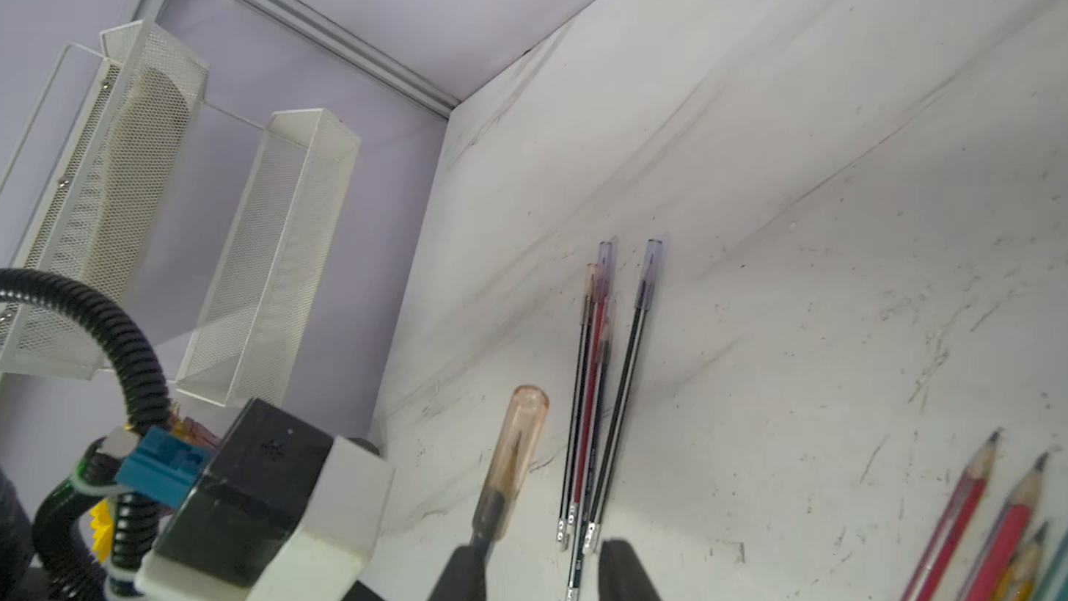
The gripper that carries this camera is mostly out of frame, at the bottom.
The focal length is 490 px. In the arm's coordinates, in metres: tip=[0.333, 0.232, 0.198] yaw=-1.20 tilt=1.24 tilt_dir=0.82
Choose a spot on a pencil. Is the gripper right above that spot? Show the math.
Pencil: at (972, 483)
Spot straight below the gripper: (907, 597)
Error right in the picture: about 0.033 m
Error up in the picture: about 0.033 m
Picture right, in the arm's axes = (cos(yaw), sin(yaw)) = (cos(-1.20), sin(-1.20)) = (0.362, -0.932)
Picture up, in the arm's axes = (-sin(yaw), cos(yaw)) = (0.932, 0.362)
Move = error right * picture right + error up * picture up = 0.033 * (0.362, -0.932) + 0.033 * (0.932, 0.362) = (0.043, -0.019) m
Goal = tip + move = (0.333, 0.232) + (0.043, -0.019) = (0.376, 0.213) m
Distance to move = sqrt(0.043^2 + (-0.019)^2) = 0.047 m
Lined up (within 0.02 m)? 0.047 >= 0.02, so no
